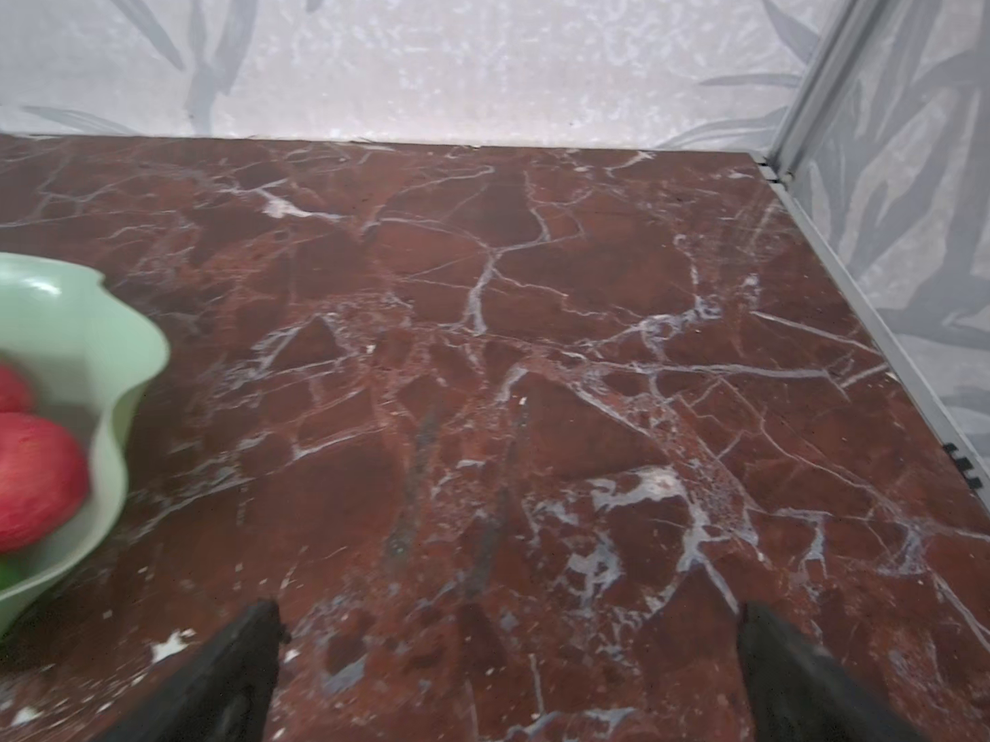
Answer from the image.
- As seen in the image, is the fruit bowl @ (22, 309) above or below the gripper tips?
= Above.
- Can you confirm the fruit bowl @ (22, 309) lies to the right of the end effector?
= No.
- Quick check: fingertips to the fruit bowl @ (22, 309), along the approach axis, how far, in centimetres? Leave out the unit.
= 16.4
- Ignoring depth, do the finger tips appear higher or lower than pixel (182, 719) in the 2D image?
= Higher.
